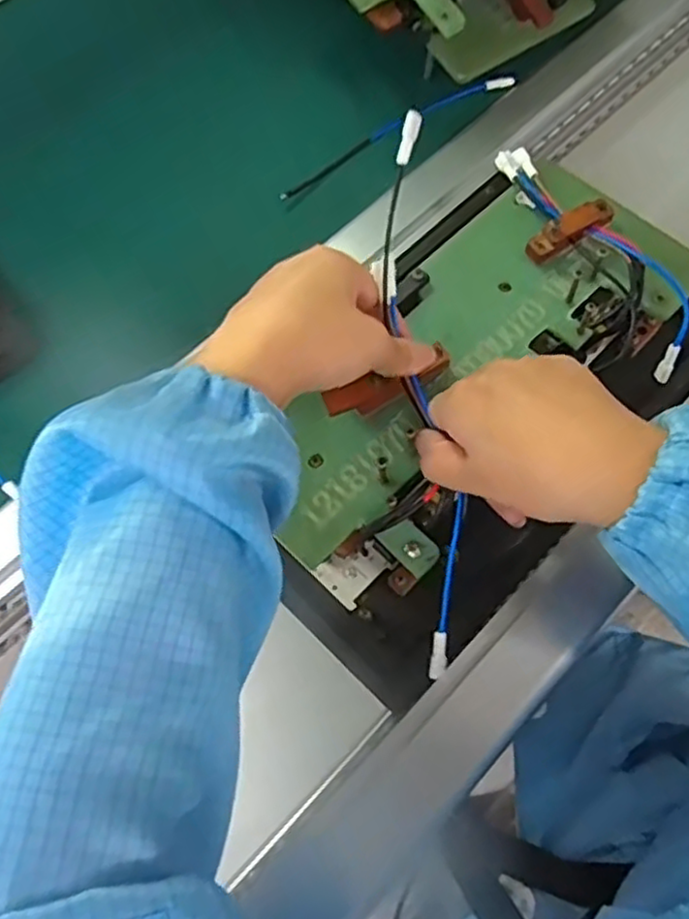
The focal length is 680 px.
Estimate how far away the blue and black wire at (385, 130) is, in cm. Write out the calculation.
Endpoints: (279, 196), (515, 76)
Real span ≈ 19.4 cm
Span in the image = √((515 − 279)² + (196 − 76)²) = 265 px
Distance from the camera = focal length × real span / span in the image = 680 × 19.4 / 265 = 49.8 cm
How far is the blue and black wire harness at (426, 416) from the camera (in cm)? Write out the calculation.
Endpoints: (411, 109), (433, 680)
Real span ≈ 29.6 cm
Span in the image = √((433 − 411)² + (680 − 109)²) = 571 px
Distance from the camera = focal length × real span / span in the image = 680 × 29.6 / 571 = 35.3 cm
